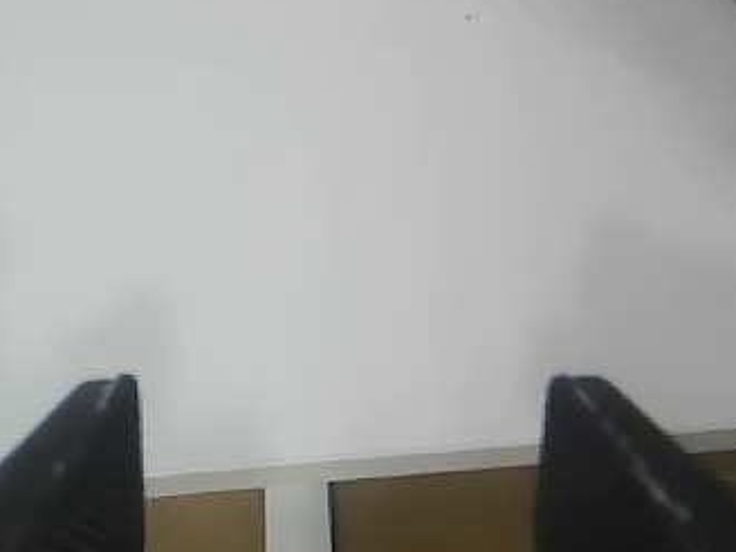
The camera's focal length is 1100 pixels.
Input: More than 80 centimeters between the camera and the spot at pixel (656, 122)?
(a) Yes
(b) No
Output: (b)
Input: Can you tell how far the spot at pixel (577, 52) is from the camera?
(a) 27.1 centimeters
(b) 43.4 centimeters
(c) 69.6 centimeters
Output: (b)
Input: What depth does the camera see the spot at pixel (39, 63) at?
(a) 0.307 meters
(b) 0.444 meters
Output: (b)
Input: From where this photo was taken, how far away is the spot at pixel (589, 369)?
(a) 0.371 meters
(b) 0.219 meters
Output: (a)
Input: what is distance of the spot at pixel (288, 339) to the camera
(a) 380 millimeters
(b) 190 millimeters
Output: (a)
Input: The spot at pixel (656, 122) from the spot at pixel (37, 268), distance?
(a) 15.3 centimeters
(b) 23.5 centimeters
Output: (b)
